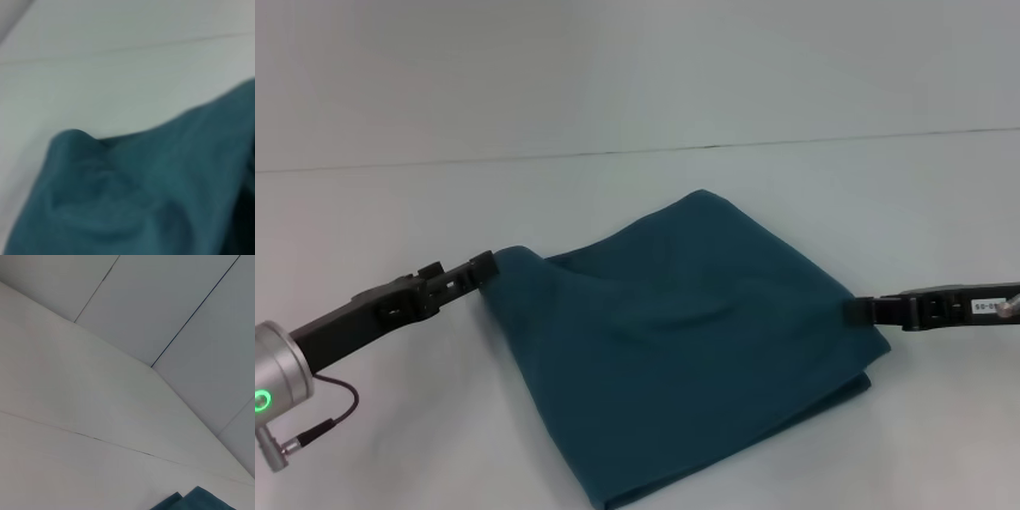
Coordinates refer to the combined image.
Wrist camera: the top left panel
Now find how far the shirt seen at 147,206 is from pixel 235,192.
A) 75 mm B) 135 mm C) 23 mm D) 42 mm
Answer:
A) 75 mm
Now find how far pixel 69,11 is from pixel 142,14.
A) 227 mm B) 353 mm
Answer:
A) 227 mm
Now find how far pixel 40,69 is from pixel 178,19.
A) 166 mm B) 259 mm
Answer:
B) 259 mm
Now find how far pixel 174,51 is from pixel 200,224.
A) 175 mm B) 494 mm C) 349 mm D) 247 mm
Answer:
D) 247 mm
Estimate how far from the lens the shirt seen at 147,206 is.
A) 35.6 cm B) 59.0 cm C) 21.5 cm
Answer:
A) 35.6 cm
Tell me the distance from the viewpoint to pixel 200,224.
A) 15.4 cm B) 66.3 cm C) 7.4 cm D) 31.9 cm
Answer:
D) 31.9 cm
